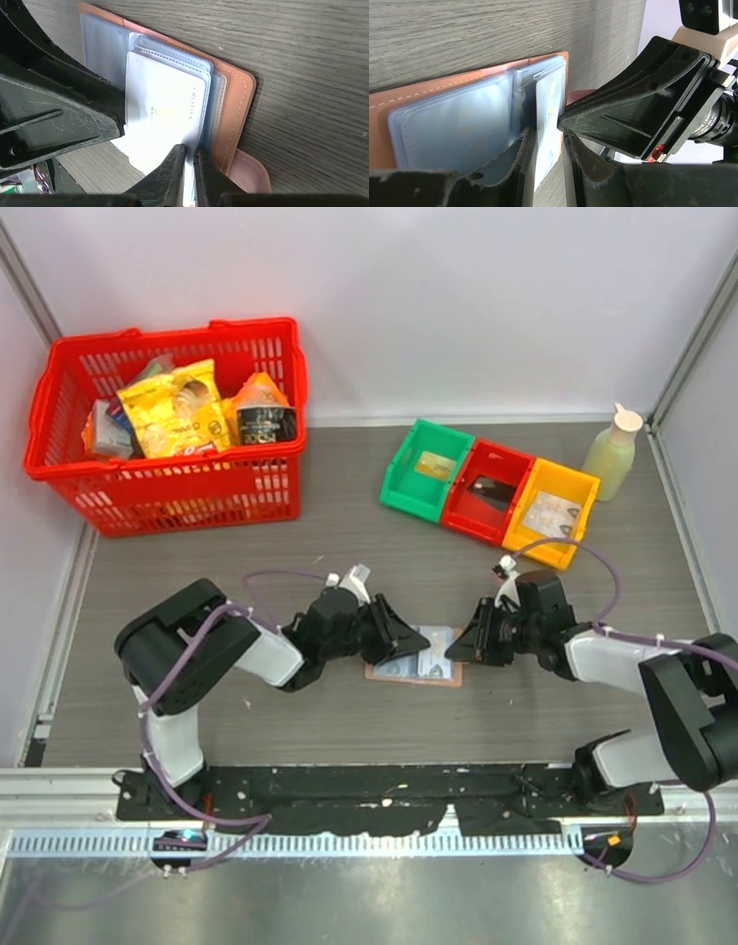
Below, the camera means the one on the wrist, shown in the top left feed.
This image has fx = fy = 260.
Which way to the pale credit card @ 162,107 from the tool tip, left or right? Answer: Left, as far as I can tell.
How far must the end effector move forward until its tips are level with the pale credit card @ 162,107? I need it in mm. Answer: 18 millimetres in the pointing direction.
